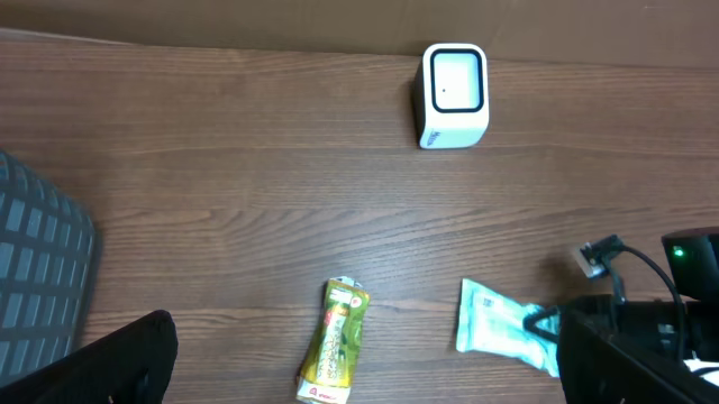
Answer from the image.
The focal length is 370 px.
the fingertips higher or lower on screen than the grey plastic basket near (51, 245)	Lower
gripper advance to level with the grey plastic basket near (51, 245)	0.209 m
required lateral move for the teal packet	Right
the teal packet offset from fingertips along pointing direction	0.260 m
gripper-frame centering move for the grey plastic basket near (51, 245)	0.286 m to the left and 0.109 m down
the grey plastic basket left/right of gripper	Left
